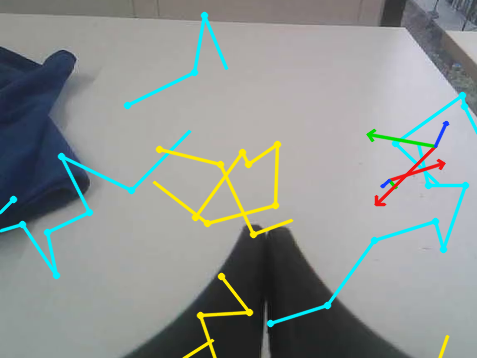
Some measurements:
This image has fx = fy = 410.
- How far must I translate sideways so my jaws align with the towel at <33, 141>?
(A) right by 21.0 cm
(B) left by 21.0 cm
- (B)
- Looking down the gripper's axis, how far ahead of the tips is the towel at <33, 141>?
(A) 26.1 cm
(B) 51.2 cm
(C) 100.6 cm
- (A)
